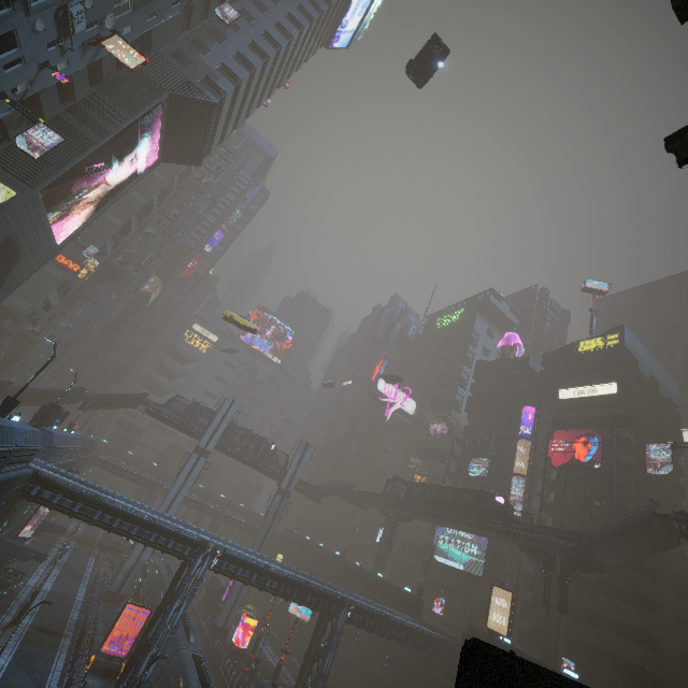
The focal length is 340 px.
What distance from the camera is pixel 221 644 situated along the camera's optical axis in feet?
135

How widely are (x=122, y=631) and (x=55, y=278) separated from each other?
4510 centimetres

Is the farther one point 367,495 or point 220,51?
point 367,495

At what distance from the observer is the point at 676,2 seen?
977cm

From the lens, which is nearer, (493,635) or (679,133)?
(679,133)

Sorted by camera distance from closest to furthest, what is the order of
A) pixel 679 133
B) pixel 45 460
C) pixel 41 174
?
pixel 679 133
pixel 41 174
pixel 45 460

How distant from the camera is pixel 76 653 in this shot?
27422 millimetres

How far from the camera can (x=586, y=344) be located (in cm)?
5356

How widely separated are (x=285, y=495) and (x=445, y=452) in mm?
36298

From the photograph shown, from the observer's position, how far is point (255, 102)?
1745 inches

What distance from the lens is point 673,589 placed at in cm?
3631

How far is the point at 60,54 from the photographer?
2097 centimetres

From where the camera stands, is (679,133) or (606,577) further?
(606,577)

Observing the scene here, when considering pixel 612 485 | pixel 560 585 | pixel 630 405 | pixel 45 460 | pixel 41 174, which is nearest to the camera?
pixel 41 174

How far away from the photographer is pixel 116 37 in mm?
23969

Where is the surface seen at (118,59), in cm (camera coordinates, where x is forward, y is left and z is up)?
(2855, 1869, 2360)

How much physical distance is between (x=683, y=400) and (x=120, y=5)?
114 meters

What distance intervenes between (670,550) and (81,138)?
72.8 m

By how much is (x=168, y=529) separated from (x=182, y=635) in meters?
13.0

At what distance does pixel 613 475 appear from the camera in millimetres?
39438

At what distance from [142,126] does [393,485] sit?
56099 mm

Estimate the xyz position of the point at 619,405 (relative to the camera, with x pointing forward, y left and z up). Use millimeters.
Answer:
(45594, -36546, -8193)

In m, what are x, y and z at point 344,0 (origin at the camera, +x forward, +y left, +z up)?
(51.16, -0.08, 51.08)
